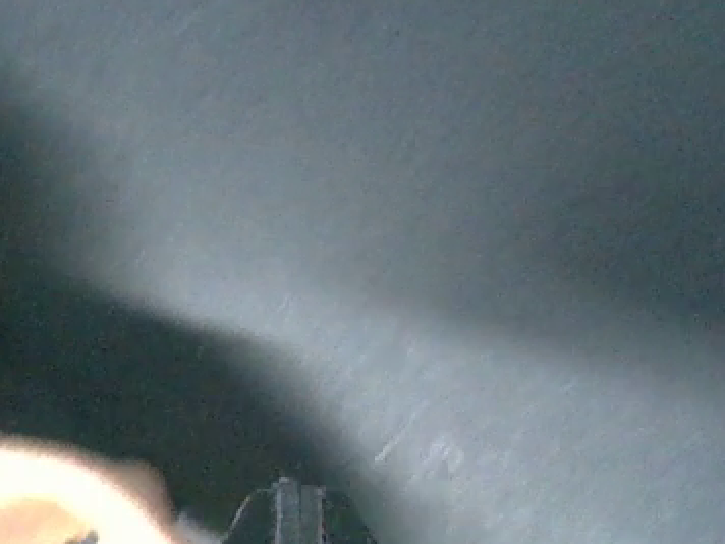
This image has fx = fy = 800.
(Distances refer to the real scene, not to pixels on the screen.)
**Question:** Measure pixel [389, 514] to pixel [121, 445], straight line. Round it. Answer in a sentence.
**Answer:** The real-world distance between pixel [389, 514] and pixel [121, 445] is approximately 7 cm.

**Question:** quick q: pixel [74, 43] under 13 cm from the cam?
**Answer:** Nope.

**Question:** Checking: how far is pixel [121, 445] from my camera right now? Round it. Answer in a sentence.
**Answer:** The depth of pixel [121, 445] is 19 cm.

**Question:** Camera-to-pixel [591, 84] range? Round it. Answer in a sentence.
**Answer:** Along the camera's viewing axis, pixel [591, 84] is 15 cm out.

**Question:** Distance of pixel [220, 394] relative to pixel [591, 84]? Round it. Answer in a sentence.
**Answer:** Taking depth into account, pixel [591, 84] and pixel [220, 394] are 10 cm apart.

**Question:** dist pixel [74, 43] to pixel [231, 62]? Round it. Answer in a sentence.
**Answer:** The real-world distance between pixel [74, 43] and pixel [231, 62] is approximately 4 cm.

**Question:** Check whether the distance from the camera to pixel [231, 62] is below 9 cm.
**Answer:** Nope.

